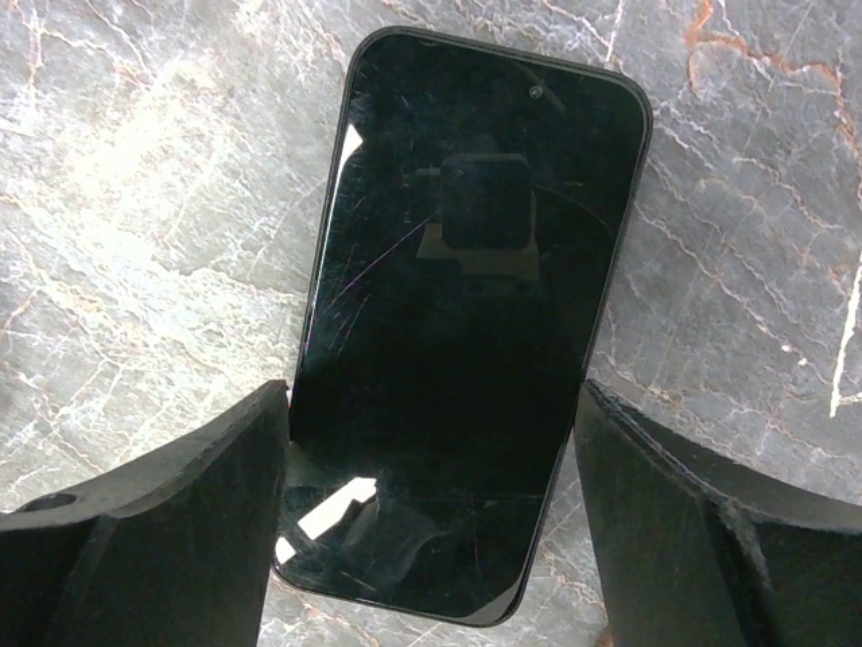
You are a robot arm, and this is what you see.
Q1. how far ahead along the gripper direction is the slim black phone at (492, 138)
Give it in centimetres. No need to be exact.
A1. roughly 4 centimeters

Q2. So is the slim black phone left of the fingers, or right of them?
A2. right

